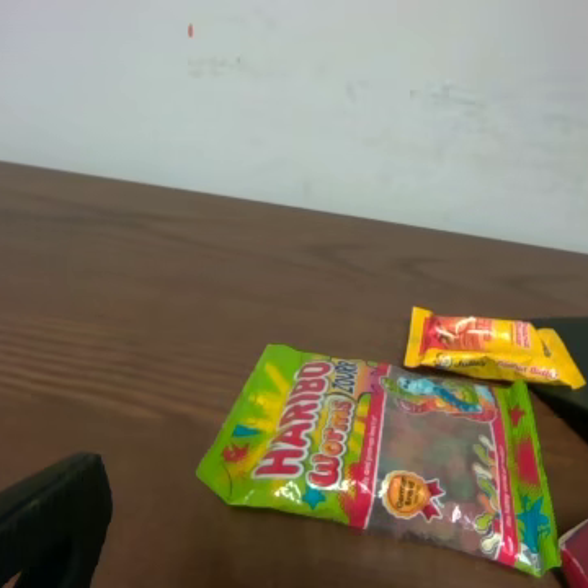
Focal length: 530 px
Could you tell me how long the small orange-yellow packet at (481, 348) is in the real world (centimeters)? 11.9
